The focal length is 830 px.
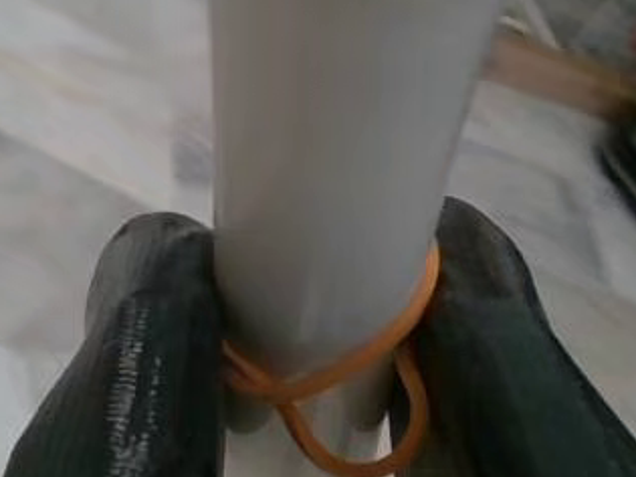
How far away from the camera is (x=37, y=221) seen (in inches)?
38.64

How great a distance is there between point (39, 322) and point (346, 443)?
87.4cm

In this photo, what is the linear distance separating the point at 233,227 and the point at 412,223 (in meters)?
0.016

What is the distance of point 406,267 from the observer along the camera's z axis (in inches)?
2.87

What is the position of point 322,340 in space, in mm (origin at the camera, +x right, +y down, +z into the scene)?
(0, 9, 76)

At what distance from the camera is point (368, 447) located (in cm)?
8.9

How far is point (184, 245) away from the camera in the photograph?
0.254ft

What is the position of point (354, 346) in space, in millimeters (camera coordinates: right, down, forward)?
(3, 10, 77)

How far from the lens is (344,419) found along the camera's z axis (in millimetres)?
83

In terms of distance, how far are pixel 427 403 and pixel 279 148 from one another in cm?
2.6

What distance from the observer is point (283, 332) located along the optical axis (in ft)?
0.248

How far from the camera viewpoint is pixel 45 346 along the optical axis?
0.887m

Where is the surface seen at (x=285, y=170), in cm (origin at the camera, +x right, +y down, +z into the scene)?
(-0.3, -0.5, 6.5)

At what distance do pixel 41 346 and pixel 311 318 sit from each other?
2.864 feet

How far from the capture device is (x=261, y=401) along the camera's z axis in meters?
0.081

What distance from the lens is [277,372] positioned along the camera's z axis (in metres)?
0.079
